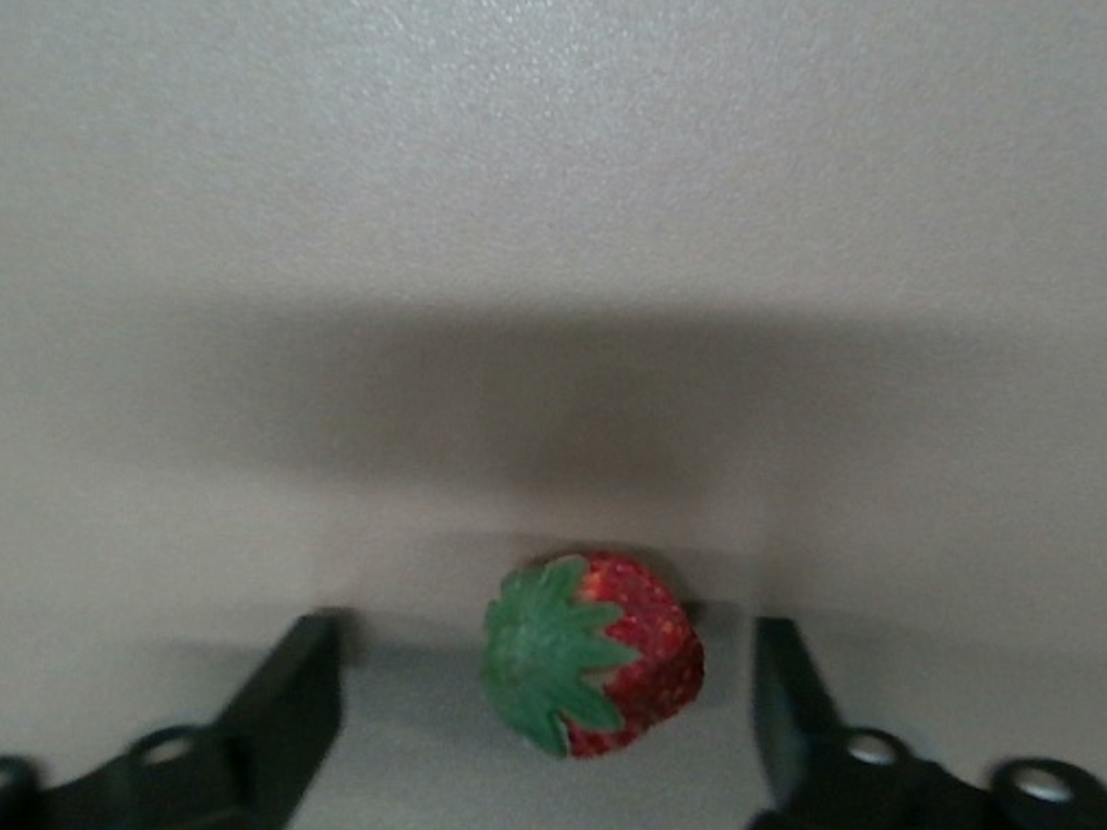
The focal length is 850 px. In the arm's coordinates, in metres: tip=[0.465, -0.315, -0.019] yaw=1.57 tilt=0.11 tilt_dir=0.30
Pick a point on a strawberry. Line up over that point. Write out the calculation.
Strawberry: at (593, 654)
Going straight down, the gripper lands at: (546, 648)
Error right in the picture: about 0.008 m
Error up in the picture: about 0.019 m
Picture right, in the arm's axes = (cos(yaw), sin(yaw)) = (cos(1.57), sin(1.57)) = (0.001, 1.000)
Picture up, in the arm's axes = (-sin(yaw), cos(yaw)) = (-1.000, 0.001)
Move = error right * picture right + error up * picture up = 0.008 * (0.001, 1.000) + 0.019 * (-1.000, 0.001) = (-0.019, 0.008) m
Goal = tip + move = (0.465, -0.315) + (-0.019, 0.008) = (0.446, -0.307) m
Length of the move = sqrt((-0.019)^2 + 0.008^2) = 0.021 m
Lined up already (within 0.02 m)? 0.021 >= 0.02, so no
